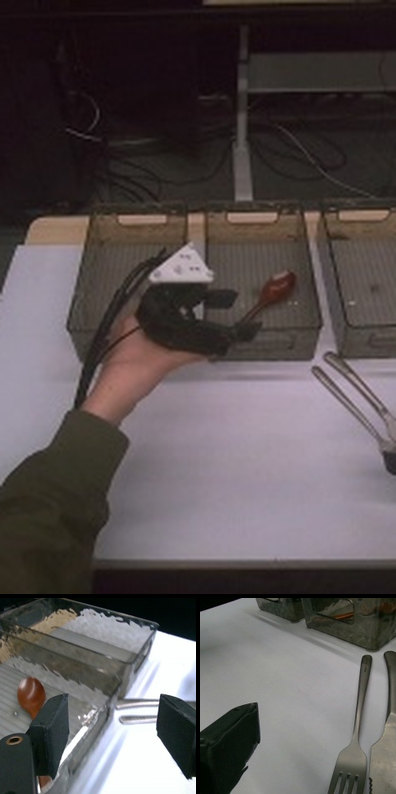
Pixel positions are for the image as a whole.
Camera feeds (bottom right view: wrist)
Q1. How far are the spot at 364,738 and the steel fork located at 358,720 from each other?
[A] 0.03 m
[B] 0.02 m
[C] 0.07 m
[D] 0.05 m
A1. [B]

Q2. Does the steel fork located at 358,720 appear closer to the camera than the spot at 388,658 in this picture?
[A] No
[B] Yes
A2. [B]

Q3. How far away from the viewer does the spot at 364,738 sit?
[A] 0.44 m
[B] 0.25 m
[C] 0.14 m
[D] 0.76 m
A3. [C]

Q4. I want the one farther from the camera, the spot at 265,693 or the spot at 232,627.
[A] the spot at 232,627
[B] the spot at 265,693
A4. [A]

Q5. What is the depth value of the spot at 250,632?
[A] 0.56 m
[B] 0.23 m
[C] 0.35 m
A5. [C]

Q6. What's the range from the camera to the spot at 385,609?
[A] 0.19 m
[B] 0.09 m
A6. [A]

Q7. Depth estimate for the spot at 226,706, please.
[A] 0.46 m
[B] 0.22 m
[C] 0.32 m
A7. [B]

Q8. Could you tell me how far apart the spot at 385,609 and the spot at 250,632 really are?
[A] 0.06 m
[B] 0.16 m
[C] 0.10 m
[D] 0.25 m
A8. [D]

